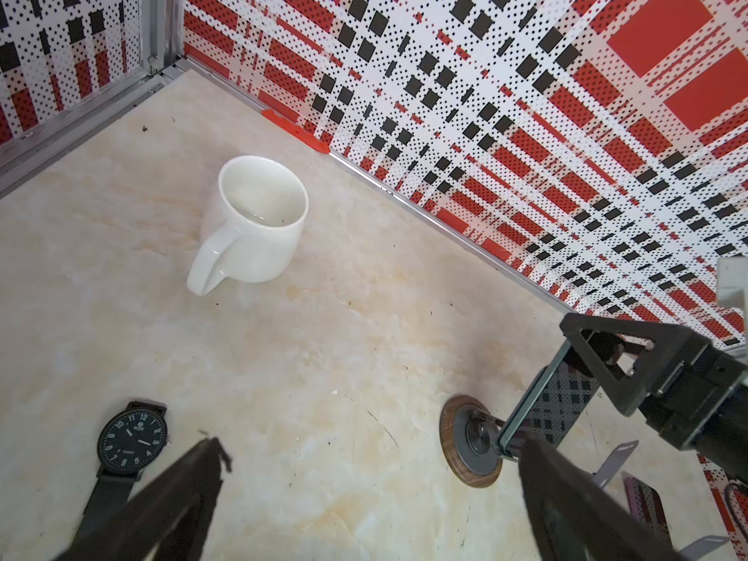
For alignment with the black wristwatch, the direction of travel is left.
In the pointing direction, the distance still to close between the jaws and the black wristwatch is 87 mm.
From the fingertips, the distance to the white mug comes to 217 mm.
